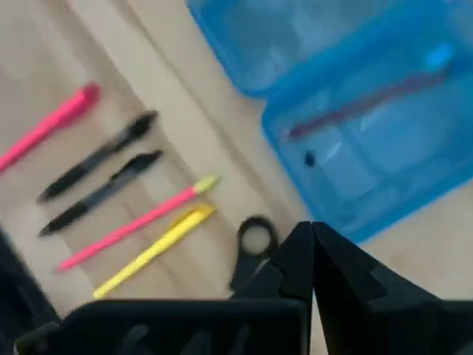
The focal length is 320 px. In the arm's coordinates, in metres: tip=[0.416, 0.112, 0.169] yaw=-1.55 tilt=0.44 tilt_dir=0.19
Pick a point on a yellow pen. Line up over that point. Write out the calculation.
Yellow pen: pixel (195, 216)
Spot straight below the gripper: (307, 214)
Error right in the picture ≈ -0.097 m
Error up in the picture ≈ -0.003 m
Picture right, in the arm's axes = (cos(yaw), sin(yaw)) = (cos(-1.55), sin(-1.55)) = (0.021, -1.000)
Picture up, in the arm's axes = (-sin(yaw), cos(yaw)) = (1.000, 0.021)
Move = error right * picture right + error up * picture up = -0.097 * (0.021, -1.000) + (-0.003) * (1.000, 0.021) = (-0.005, 0.097) m
Goal = tip + move = (0.416, 0.112) + (-0.005, 0.097) = (0.411, 0.209) m
Distance to move = sqrt((-0.005)^2 + 0.097^2) = 0.097 m
Already lined up (within 0.02 m)? 0.097 >= 0.02, so no
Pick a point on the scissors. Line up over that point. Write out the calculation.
Scissors: pixel (250, 259)
Spot straight below the gripper: (307, 214)
Error right in the picture ≈ -0.049 m
Error up in the picture ≈ -0.040 m
Picture right, in the arm's axes = (cos(yaw), sin(yaw)) = (cos(-1.55), sin(-1.55)) = (0.021, -1.000)
Picture up, in the arm's axes = (-sin(yaw), cos(yaw)) = (1.000, 0.021)
Move = error right * picture right + error up * picture up = -0.049 * (0.021, -1.000) + (-0.040) * (1.000, 0.021) = (-0.041, 0.048) m
Goal = tip + move = (0.416, 0.112) + (-0.041, 0.048) = (0.375, 0.160) m
Distance to move = sqrt((-0.041)^2 + 0.048^2) = 0.063 m
Already lined up (within 0.02 m)? 0.063 >= 0.02, so no
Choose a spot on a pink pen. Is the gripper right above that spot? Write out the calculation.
Pink pen: pixel (84, 99)
Spot straight below the gripper: (307, 214)
Error right in the picture ≈ -0.207 m
Error up in the picture ≈ 0.104 m
Picture right, in the arm's axes = (cos(yaw), sin(yaw)) = (cos(-1.55), sin(-1.55)) = (0.021, -1.000)
Picture up, in the arm's axes = (-sin(yaw), cos(yaw)) = (1.000, 0.021)
Move = error right * picture right + error up * picture up = -0.207 * (0.021, -1.000) + 0.104 * (1.000, 0.021) = (0.100, 0.209) m
Goal = tip + move = (0.416, 0.112) + (0.100, 0.209) = (0.516, 0.321) m
Distance to move = sqrt(0.100^2 + 0.209^2) = 0.232 m
Lined up (within 0.02 m)? 0.232 >= 0.02, so no
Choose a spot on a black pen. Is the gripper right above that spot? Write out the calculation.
Black pen: pixel (143, 161)
Spot straight below the gripper: (307, 214)
Error right in the picture ≈ -0.148 m
Error up in the picture ≈ 0.047 m
Picture right, in the arm's axes = (cos(yaw), sin(yaw)) = (cos(-1.55), sin(-1.55)) = (0.021, -1.000)
Picture up, in the arm's axes = (-sin(yaw), cos(yaw)) = (1.000, 0.021)
Move = error right * picture right + error up * picture up = -0.148 * (0.021, -1.000) + 0.047 * (1.000, 0.021) = (0.044, 0.149) m
Goal = tip + move = (0.416, 0.112) + (0.044, 0.149) = (0.460, 0.261) m
Distance to move = sqrt(0.044^2 + 0.149^2) = 0.155 m
Lined up (within 0.02 m)? 0.155 >= 0.02, so no
